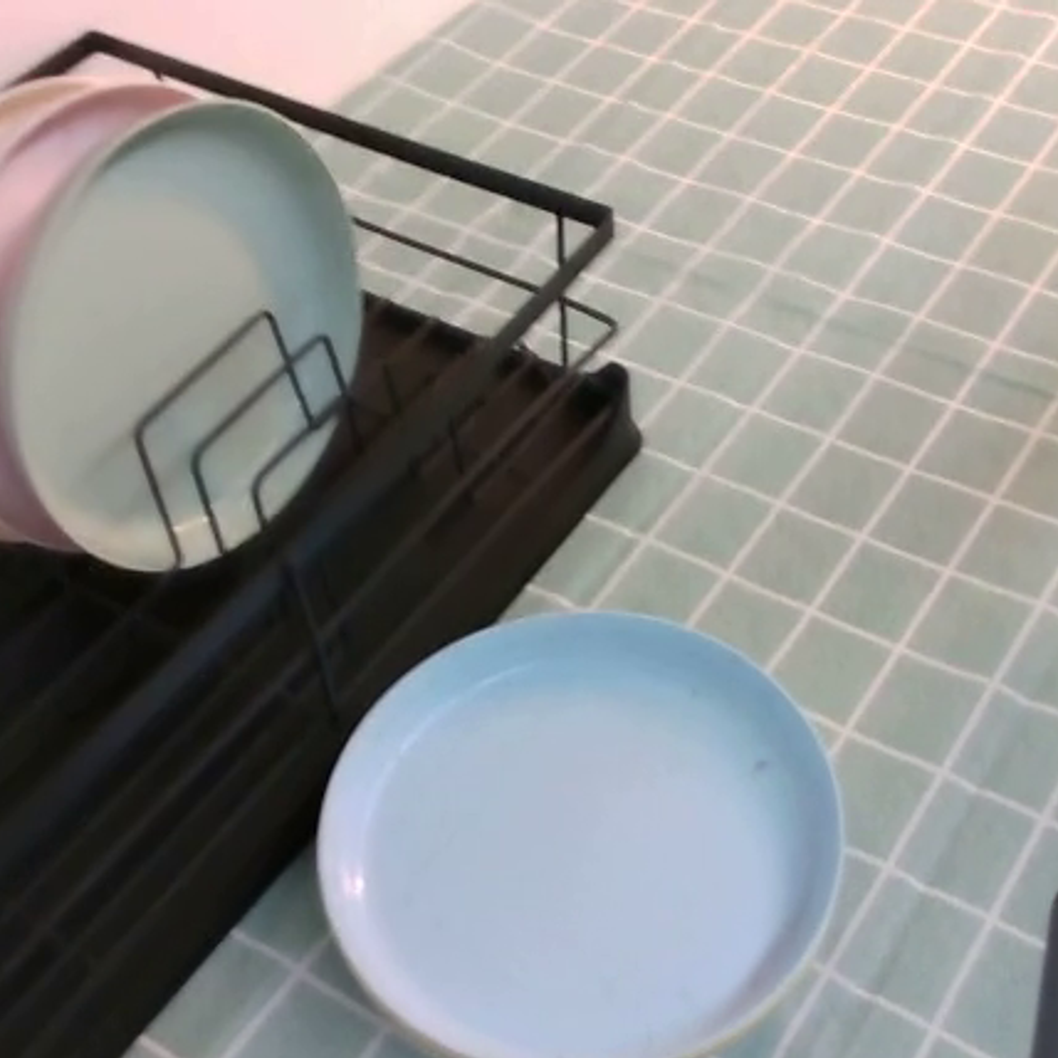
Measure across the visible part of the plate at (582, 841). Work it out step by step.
True span ≈ 18.7 cm
Edges: (317, 849), (841, 849)
Span in the image = 841 - 317 = 524 px
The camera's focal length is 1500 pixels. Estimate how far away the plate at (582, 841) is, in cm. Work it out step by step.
Distance = focal length · true span / span in the image = 1500 · 18.7 / 524 = 53.5 cm
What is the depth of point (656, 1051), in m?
0.497
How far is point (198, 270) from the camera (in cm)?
59.4
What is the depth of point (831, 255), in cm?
81.5
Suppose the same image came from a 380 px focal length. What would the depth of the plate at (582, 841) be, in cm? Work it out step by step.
Distance = focal length · true span / span in the image = 380 · 18.7 / 524 = 13.6 cm
